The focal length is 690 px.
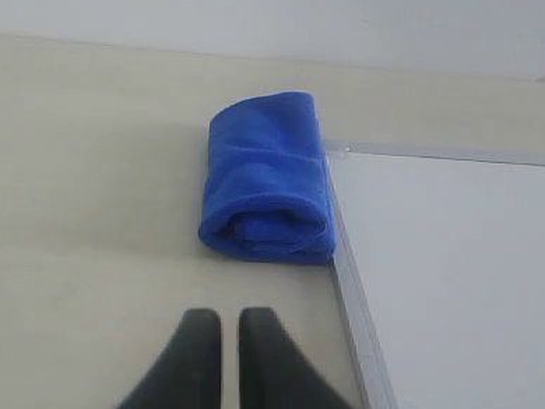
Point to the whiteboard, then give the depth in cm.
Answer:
[487,286], 43.8 cm

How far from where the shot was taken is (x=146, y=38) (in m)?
0.660

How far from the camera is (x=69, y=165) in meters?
0.480

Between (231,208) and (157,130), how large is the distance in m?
0.167

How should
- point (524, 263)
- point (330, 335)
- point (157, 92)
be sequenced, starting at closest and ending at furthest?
point (330, 335), point (524, 263), point (157, 92)

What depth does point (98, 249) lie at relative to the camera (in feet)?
1.350

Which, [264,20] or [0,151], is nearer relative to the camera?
[0,151]

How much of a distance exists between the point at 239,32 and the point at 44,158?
0.845 feet

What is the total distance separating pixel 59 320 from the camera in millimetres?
360

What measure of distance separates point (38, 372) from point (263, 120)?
0.240 meters

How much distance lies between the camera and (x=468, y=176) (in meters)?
0.546

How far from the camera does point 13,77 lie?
0.574 meters

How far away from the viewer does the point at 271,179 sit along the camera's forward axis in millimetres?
419

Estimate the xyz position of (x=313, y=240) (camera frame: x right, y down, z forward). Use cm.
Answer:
(2.4, 2.1, 40.9)

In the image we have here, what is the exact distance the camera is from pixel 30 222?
1.386ft

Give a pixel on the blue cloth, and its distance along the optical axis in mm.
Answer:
(266, 180), 415 mm

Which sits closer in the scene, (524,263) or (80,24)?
(524,263)

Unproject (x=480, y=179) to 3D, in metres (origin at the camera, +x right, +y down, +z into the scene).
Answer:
(0.160, -0.020, 0.544)

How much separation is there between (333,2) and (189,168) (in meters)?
0.246
